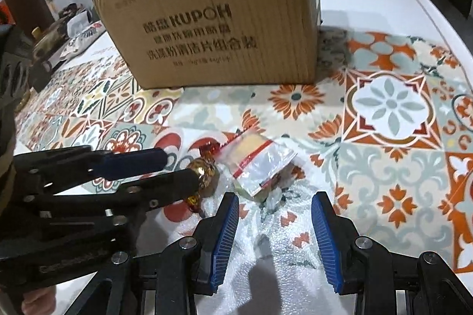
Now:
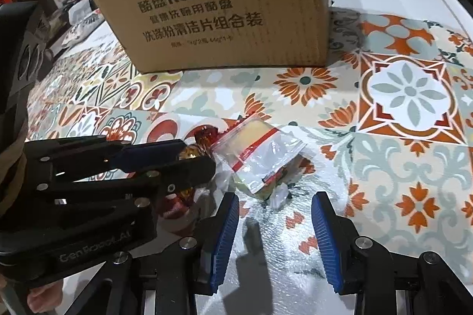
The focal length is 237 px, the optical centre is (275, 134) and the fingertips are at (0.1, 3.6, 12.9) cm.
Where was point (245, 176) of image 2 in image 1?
[244, 182]
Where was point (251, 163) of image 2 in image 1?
[249, 170]
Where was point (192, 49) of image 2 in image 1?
[193, 67]
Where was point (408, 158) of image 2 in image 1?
[388, 163]
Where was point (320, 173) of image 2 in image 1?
[310, 178]
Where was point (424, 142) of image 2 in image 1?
[403, 149]
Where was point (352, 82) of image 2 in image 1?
[338, 97]
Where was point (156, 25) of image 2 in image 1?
[159, 45]
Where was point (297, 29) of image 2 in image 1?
[288, 51]
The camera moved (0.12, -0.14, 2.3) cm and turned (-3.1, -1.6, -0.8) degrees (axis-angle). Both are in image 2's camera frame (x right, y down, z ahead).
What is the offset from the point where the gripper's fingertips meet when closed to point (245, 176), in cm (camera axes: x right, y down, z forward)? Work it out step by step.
Same point in image 1: (244, 182)
Lens distortion: small
Corrected for the turn = (244, 182) rotated by (3.1, 1.6, 0.8) degrees = (250, 168)
Disparity in y = 168 - 176 = -8 px, too small to triangulate
Depth by eye ≈ 14.2 cm
Right of the camera = (x - centre x) · depth / focal length = (245 - 275) · 14.2 / 237 = -1.8 cm
Down from the camera = (y - centre y) · depth / focal length = (176 - 134) · 14.2 / 237 = 2.5 cm
Offset = (right, down, depth) - fingertips = (-1.8, 2.5, 14.2) - (0.1, 3.6, 12.9) = (-1.9, -1.1, 1.3) cm
Is that point where the fingertips would close? no
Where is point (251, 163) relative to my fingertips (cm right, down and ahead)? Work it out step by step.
Same point in image 1: (249, 170)
Lens distortion: small
Corrected for the turn = (249, 170) rotated by (3.1, 1.6, 0.8) degrees = (255, 157)
Disparity in y = 157 - 163 = -6 px, too small to triangulate
Depth by eye ≈ 14.4 cm
Right of the camera = (x - centre x) · depth / focal length = (251 - 275) · 14.4 / 237 = -1.5 cm
Down from the camera = (y - centre y) · depth / focal length = (163 - 134) · 14.4 / 237 = 1.8 cm
Offset = (right, down, depth) - fingertips = (-1.5, 1.8, 14.4) - (0.1, 3.6, 12.9) = (-1.6, -1.8, 1.5) cm
Is that point where the fingertips would close? no
